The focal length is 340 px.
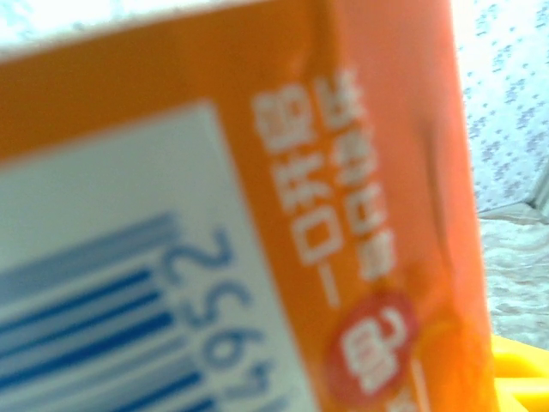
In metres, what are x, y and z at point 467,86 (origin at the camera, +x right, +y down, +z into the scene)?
(0.337, -0.214, 0.593)

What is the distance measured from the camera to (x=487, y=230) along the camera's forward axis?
2.478 ft

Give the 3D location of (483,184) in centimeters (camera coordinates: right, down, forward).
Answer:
(47.3, -5.0, 77.1)

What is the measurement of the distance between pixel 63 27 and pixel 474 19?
1.901ft

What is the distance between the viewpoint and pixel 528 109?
665mm

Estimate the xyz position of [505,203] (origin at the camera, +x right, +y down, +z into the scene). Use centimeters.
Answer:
(57.0, -0.7, 83.6)

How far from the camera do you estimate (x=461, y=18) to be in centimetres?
51.3

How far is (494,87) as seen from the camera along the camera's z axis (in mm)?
610

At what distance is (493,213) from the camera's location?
2.631ft

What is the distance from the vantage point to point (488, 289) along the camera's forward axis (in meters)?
0.636

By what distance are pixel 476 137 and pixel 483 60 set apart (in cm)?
16.1

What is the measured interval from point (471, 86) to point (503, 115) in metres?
0.124

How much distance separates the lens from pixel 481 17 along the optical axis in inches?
20.53

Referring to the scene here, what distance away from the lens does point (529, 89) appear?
63.5cm

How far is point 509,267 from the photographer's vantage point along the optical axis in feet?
2.207
